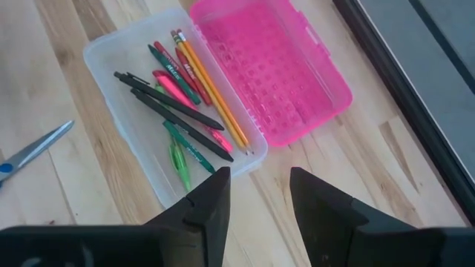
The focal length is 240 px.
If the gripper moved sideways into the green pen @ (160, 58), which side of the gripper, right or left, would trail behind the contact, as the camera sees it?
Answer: right
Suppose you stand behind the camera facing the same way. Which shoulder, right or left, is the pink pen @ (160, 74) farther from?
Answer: right
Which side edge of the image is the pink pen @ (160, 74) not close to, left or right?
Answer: right
